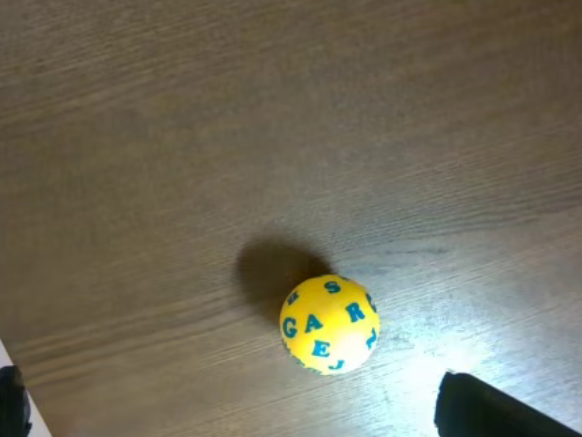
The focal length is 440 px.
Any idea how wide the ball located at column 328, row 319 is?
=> 61 millimetres
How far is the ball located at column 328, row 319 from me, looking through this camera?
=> 266 millimetres
